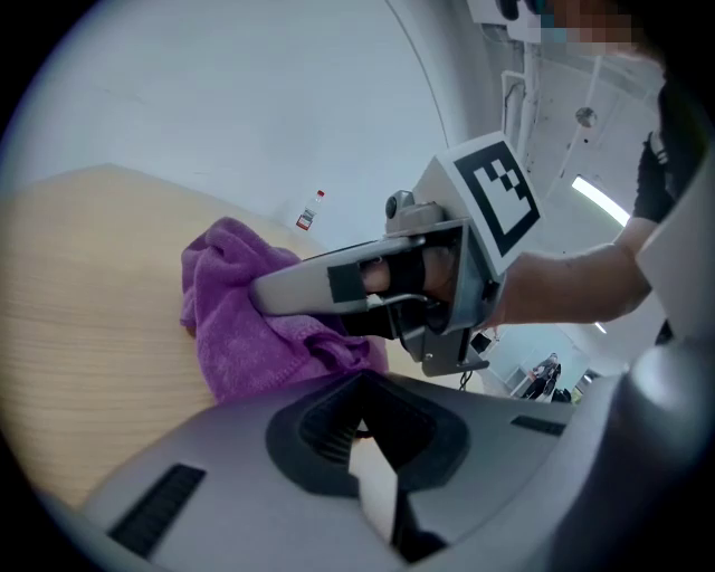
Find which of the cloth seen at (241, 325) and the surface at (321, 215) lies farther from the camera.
the surface at (321, 215)
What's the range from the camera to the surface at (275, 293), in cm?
10.6 centimetres
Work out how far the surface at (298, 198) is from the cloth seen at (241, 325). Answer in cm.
85.3 centimetres
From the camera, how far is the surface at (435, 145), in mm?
1133 millimetres
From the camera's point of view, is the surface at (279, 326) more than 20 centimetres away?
no
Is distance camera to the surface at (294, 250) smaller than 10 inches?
no
